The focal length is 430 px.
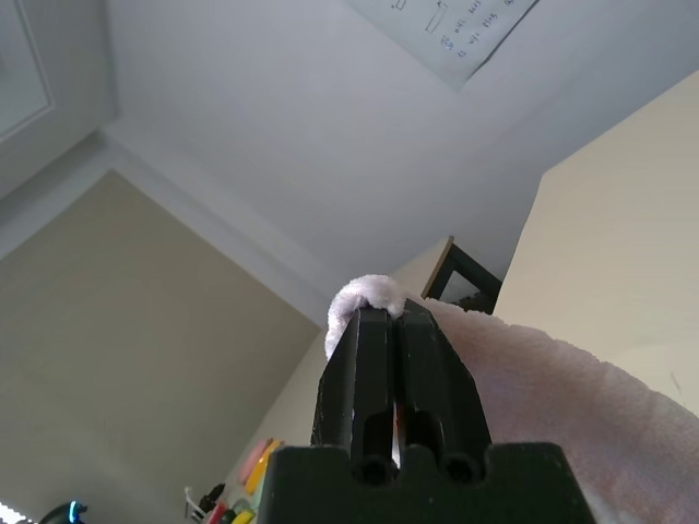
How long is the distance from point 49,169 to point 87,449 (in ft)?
4.277

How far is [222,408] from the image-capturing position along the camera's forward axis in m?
1.918

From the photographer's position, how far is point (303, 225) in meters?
2.087

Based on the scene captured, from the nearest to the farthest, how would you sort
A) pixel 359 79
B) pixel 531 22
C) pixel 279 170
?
pixel 531 22, pixel 359 79, pixel 279 170

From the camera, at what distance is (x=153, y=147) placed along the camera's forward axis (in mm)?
2140

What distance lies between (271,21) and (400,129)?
53.3 centimetres

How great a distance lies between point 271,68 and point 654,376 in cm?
143.4

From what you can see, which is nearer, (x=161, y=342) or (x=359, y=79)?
(x=359, y=79)

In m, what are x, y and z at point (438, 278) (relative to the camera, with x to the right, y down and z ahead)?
(0.287, 0.054, 1.275)

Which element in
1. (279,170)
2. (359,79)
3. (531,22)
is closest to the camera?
(531,22)

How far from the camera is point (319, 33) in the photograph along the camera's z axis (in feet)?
4.289

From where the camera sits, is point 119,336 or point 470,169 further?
point 119,336

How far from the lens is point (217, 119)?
5.923 ft

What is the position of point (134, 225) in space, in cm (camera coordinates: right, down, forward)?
(-101.3, -17.4, 209.3)

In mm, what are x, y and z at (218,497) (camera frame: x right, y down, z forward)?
(-474, 914, 1641)

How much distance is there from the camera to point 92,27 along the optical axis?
5.448 feet

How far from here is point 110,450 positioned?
171.8 cm

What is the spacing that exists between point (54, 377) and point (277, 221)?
116.5 cm

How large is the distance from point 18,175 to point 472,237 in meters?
1.945

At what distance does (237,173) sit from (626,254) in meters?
1.727

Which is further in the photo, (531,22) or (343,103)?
(343,103)

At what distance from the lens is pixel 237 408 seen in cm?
194.0

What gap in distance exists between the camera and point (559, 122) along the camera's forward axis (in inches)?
46.81
